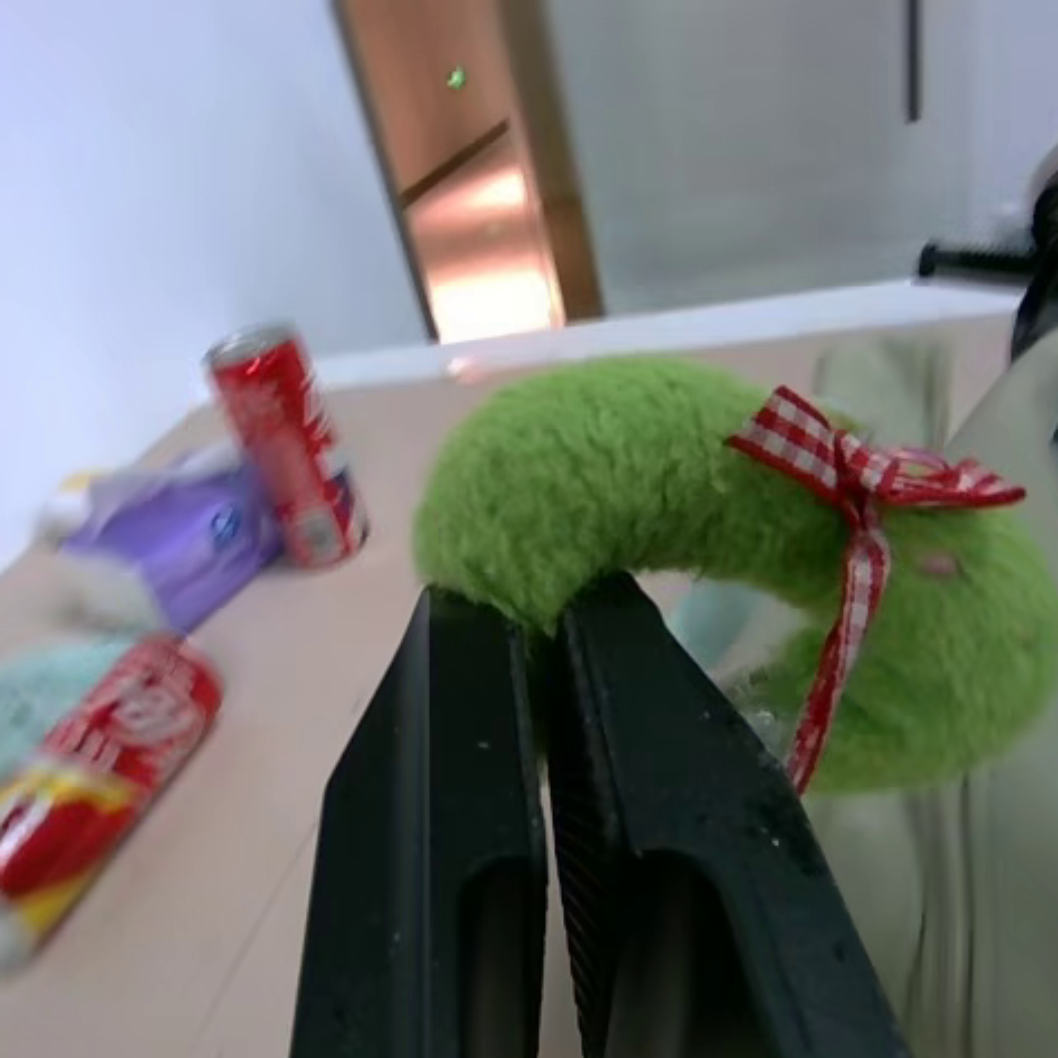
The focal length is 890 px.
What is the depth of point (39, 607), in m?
0.588
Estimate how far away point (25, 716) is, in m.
0.433
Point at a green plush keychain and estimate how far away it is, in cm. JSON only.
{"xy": [620, 464], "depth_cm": 8.3}
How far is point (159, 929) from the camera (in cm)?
34.0
